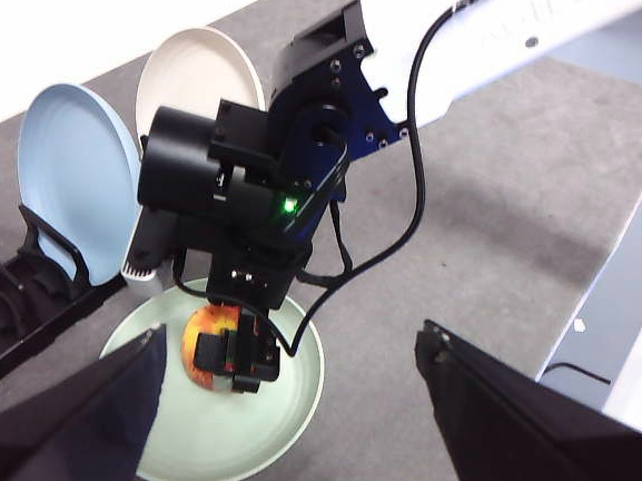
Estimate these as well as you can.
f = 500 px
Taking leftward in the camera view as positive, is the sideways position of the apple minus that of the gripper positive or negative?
positive
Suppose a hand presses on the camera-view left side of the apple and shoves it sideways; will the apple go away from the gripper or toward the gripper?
toward the gripper
